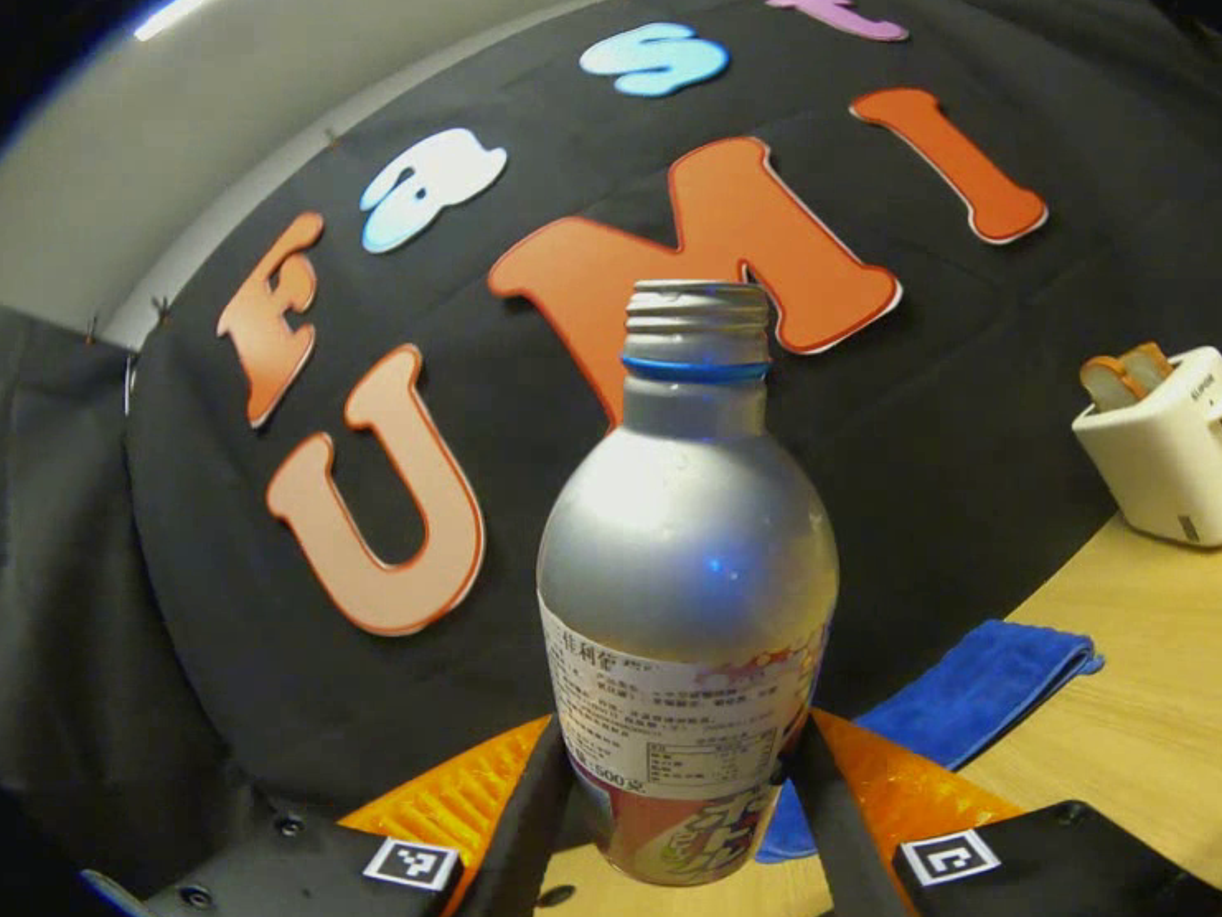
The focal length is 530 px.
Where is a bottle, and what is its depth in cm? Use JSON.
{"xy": [686, 556], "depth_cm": 7.8}
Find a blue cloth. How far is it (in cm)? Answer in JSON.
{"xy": [1010, 663], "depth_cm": 33.5}
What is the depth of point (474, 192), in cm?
52.0
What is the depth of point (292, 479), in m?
0.508
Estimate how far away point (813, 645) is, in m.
0.090
